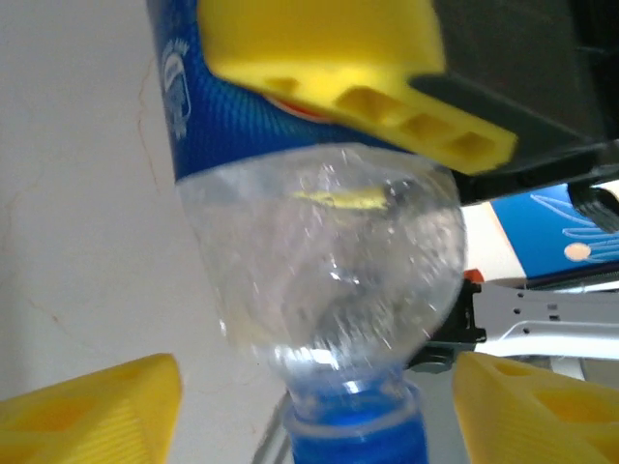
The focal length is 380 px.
the bottle @ (319,251) distance from fingertips	3.9 centimetres
hand lateral shift for the blue cap @ (353,440)	right 0.7 centimetres
the blue cap @ (353,440) depth value	7.4 centimetres
